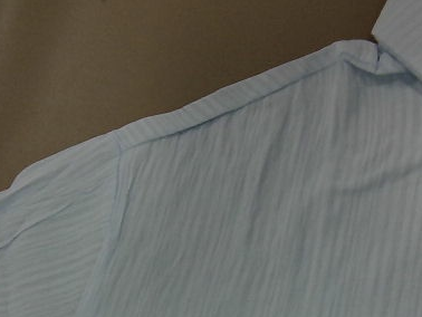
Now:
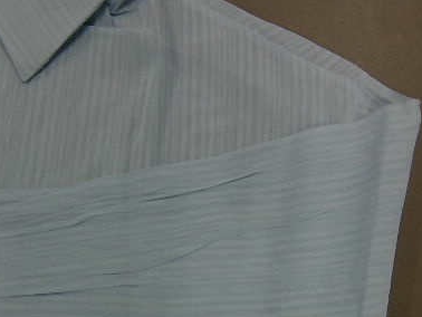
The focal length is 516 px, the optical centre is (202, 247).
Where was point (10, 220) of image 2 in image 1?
out of view
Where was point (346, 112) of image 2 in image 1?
out of view
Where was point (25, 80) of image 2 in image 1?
out of view
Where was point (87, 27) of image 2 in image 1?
out of view
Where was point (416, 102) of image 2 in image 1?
out of view
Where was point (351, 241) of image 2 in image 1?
out of view
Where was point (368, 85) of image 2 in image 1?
out of view
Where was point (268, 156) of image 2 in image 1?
out of view
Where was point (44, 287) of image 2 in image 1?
out of view
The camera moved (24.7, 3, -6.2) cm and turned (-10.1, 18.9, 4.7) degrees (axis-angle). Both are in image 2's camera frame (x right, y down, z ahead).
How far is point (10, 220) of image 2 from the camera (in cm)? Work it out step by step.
Same point in image 1: out of view, so can't triangulate
Estimated depth ≈ 31.2 cm
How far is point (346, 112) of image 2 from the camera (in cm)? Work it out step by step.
Same point in image 1: out of view, so can't triangulate
Estimated depth ≈ 31.7 cm
